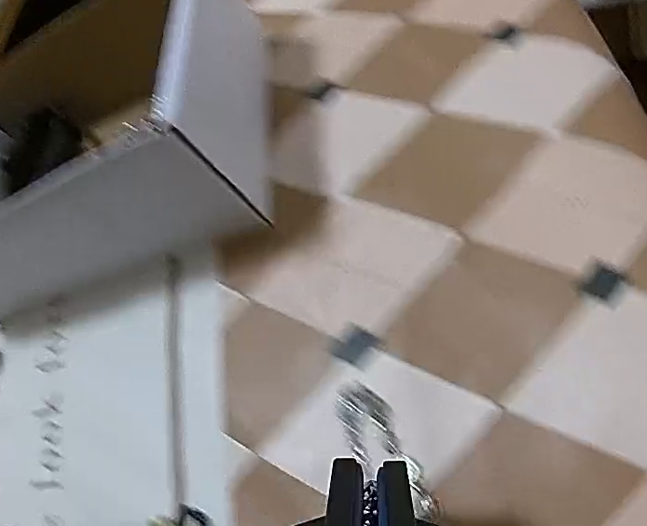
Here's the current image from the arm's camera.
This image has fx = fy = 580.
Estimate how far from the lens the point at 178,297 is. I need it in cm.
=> around 23 centimetres
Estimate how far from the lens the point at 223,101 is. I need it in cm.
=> around 21 centimetres
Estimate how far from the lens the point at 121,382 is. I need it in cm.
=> around 23 centimetres
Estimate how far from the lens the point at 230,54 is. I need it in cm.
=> around 23 centimetres
